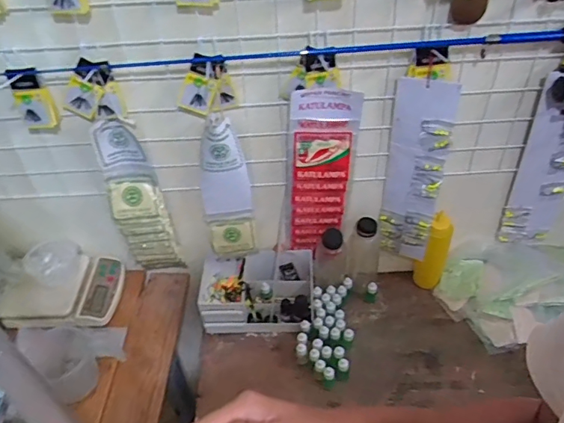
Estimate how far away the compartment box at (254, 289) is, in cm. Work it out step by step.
Opposite edges: (198, 292), (312, 292)
Physical size: about 24.2 cm
Apparent size = 312 - 198 = 114 px
Focal length: about 500 px
Distance = focal length * physical size / apparent size = 500 * 24.2 / 114 = 106.1 cm
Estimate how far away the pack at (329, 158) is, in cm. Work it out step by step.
Opposite edges: (322, 87), (313, 249)
Physical size: about 29.9 cm
Apparent size = sqrt((322 - 313)^2 + (249 - 87)^2) = 162 px
Distance = focal length * physical size / apparent size = 500 * 29.9 / 162 = 92.3 cm
